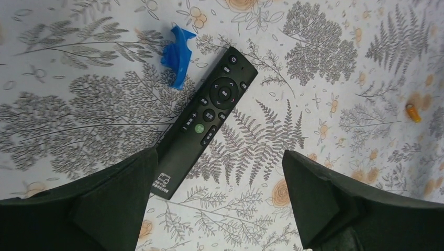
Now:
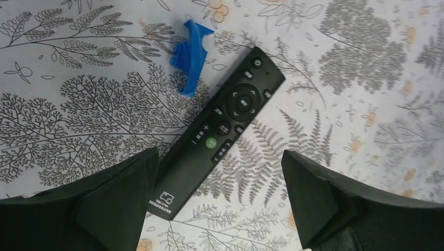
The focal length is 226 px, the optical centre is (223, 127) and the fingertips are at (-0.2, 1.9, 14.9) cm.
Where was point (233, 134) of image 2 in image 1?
[218, 120]
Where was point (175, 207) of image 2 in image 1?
[172, 187]
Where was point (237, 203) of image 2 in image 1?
[226, 184]
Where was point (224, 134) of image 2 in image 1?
[210, 120]
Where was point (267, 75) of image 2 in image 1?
[242, 69]
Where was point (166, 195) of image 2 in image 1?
[163, 176]
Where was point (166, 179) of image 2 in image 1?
[163, 161]
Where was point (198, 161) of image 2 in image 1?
[189, 144]
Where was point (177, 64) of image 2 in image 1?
[168, 62]
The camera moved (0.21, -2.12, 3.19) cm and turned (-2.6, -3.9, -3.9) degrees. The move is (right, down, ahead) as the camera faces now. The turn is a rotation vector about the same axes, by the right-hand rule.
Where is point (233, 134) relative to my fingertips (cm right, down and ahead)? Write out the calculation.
In image 1: (218, 120)
Lens distortion: small
Without the rotation = (218, 120) rotated by (2.6, 3.9, 3.9) degrees = (234, 110)
Disparity in y = 110 − 134 = -24 px
Pixels from centre = 110 − 127 = -17 px
Depth = (focal length × move down − pixels from centre × move ahead) / disparity = (226 × (-2.12) − (-17) × 3.19) / (-24) = (-479.12 − (-54.23)) / (-24) = -424.89 / (-24) = 17.7 cm
Right of the camera = (x − centre x) × depth / focal length = (233 − 223) × 17.7 / 226 = 0.8 cm
Down from the camera = (y − centre y) × depth / focal length = (134 − 127) × 17.7 / 226 = 0.5 cm
Offset = (right, down, depth) − fingertips = (0.8, 0.5, 17.7) − (-0.2, 1.9, 14.9) = (1.0, -1.4, 2.8) cm
Between the fingers? no
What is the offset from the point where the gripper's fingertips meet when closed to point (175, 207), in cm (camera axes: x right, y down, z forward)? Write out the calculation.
In image 1: (172, 187)
Lens distortion: small
Without the rotation = (172, 187) rotated by (2.6, 3.9, 3.9) degrees = (185, 172)
Disparity in y = 172 − 207 = -35 px
Pixels from centre = 172 − 127 = 45 px
Depth = (focal length × move down − pixels from centre × move ahead) / disparity = (226 × (-2.12) − 45 × 3.19) / (-35) = (-479.12 − 143.55) / (-35) = -622.67 / (-35) = 17.8 cm
Right of the camera = (x − centre x) × depth / focal length = (175 − 223) × 17.8 / 226 = -3.8 cm
Down from the camera = (y − centre y) × depth / focal length = (207 − 127) × 17.8 / 226 = 6.3 cm
Offset = (right, down, depth) − fingertips = (-3.8, 6.3, 17.8) − (-0.2, 1.9, 14.9) = (-3.6, 4.4, 2.9) cm
Between the fingers? no
